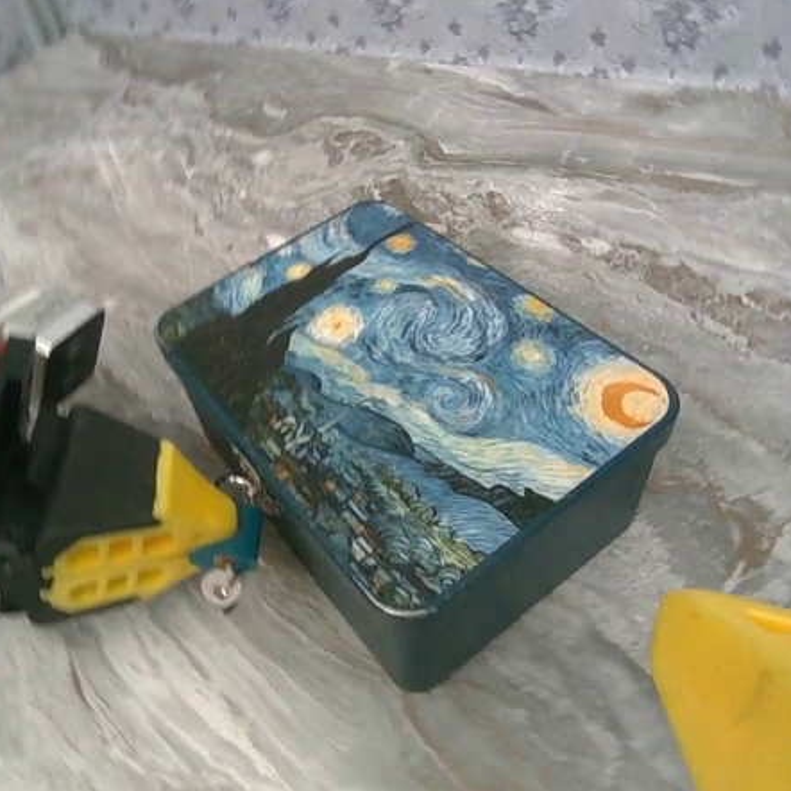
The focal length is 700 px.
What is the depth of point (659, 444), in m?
0.236
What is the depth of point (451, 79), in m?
0.556
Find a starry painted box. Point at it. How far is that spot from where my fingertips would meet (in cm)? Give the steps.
Where the fingertips would meet: pixel (305, 630), depth ~ 9.3 cm
Starry painted box: pixel (448, 444), depth ~ 23.7 cm
Forward = object depth - fingertip depth = 23.7 - 9.3 = 14.4 cm
Right of the fingertips ~ 5.0 cm
Down from the fingertips ~ -0.9 cm
Straight-line distance = sqrt(forward**2 + right**2 + down**2) = sqrt(14.4**2 + 5.0**2 + (-0.9)**2) = 15.3 cm
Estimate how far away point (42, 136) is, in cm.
61.1
